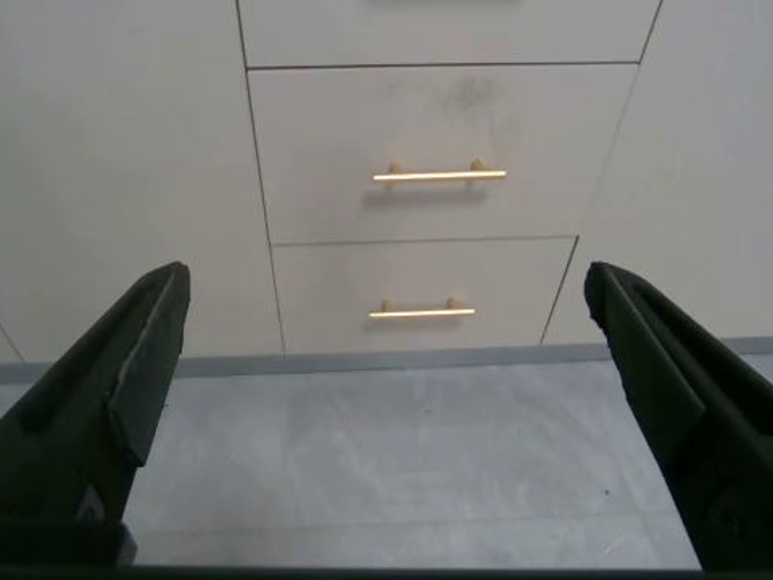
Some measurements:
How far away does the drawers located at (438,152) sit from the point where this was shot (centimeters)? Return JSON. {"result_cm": 63.5}
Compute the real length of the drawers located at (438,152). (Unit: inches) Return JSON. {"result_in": 16.7}
